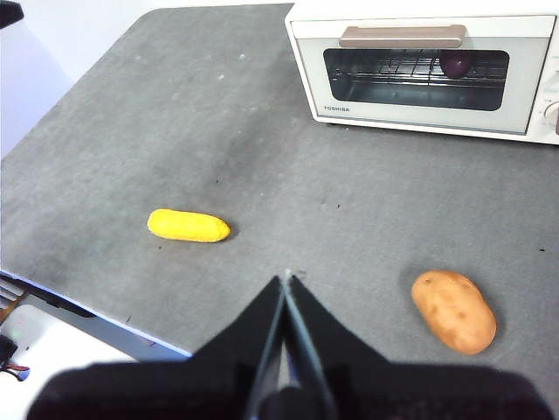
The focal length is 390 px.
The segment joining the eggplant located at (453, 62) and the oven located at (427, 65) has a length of 3 centimeters.
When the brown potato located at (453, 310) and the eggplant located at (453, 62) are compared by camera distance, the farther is the eggplant.
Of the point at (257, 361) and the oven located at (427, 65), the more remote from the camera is the oven located at (427, 65).
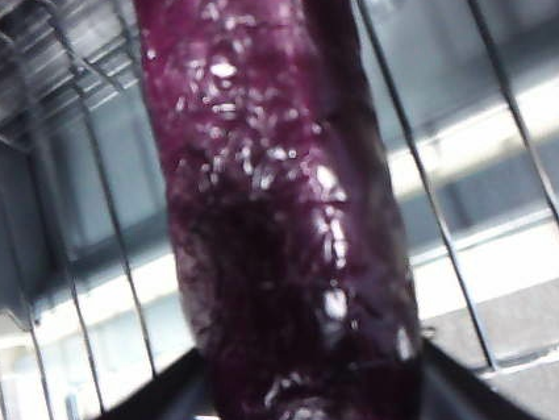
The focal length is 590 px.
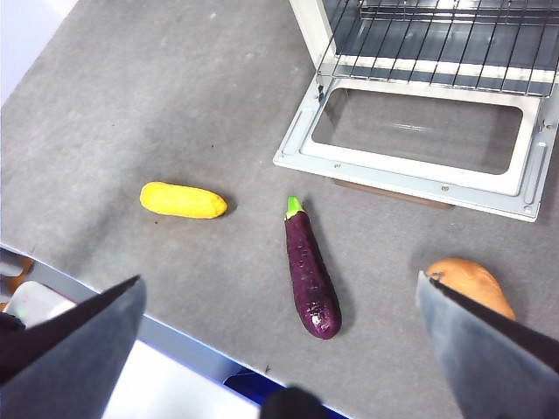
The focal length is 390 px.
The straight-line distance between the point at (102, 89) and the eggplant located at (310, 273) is 56 centimeters.
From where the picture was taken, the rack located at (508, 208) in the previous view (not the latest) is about 16 centimeters away.
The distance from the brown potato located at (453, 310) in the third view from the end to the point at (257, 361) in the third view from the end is 35 centimeters.
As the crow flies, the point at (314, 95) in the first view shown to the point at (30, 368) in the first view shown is 55 centimeters.
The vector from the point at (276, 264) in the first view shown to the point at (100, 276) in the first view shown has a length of 28 centimeters.
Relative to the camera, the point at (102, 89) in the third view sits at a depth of 74 centimeters.
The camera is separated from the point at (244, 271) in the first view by 54 centimeters.
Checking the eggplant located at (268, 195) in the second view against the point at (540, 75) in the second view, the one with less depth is the eggplant located at (268, 195) in the second view.
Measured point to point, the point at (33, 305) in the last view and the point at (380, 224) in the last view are 51 centimeters apart.
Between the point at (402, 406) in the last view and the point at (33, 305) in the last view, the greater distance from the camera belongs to the point at (33, 305) in the last view.
